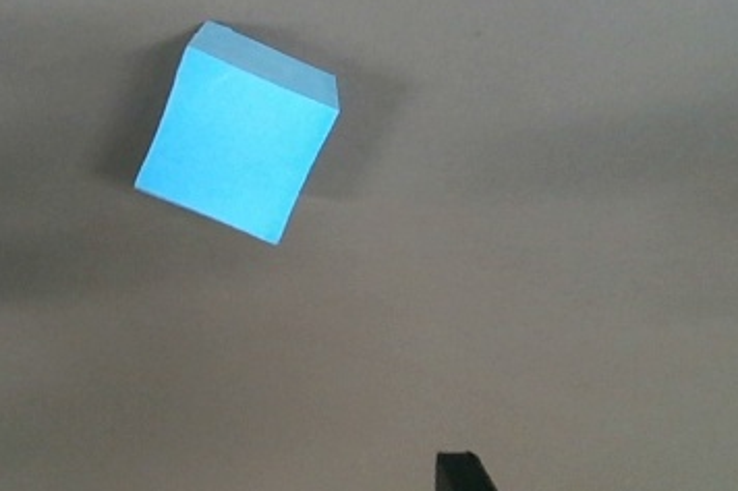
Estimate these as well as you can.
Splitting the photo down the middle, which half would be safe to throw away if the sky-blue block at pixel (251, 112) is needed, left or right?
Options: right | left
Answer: right
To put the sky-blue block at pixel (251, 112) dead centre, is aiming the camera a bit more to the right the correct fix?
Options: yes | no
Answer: no
